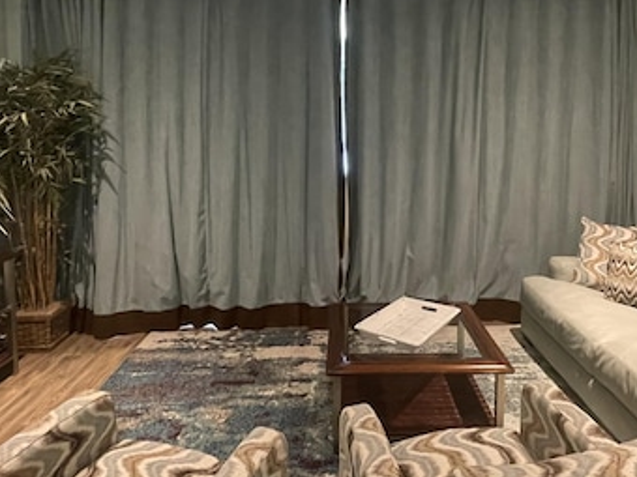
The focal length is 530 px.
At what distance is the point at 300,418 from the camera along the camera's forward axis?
2.60 metres

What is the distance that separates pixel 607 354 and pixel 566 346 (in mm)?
373

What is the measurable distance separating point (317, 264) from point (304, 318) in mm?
401

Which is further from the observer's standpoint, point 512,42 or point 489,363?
point 512,42

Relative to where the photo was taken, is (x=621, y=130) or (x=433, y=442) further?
(x=621, y=130)

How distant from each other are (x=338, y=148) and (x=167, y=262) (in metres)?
1.34

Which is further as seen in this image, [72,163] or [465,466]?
[72,163]

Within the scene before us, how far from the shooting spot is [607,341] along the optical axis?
92.4 inches

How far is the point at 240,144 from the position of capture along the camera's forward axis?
3446mm

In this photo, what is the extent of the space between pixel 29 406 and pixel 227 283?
4.07ft

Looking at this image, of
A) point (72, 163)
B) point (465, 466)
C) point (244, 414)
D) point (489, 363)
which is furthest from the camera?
point (72, 163)

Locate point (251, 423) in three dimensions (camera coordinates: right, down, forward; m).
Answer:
(-0.29, 0.82, 2.58)

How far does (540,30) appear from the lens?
10.6 feet

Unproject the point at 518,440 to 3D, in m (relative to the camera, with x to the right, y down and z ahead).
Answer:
(0.63, 0.62, 1.71)

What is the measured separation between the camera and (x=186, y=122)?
3385 millimetres

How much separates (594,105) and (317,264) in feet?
7.09

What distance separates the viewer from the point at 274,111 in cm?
341

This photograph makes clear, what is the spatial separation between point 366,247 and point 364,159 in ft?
1.96

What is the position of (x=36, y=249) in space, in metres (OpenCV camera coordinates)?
(-1.65, 0.04, 3.30)

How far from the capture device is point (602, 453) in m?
0.94

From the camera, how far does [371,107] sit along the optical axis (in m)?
3.39

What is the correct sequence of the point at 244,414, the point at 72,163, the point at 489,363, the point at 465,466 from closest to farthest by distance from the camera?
the point at 465,466, the point at 489,363, the point at 244,414, the point at 72,163

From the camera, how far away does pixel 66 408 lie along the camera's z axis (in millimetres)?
1589
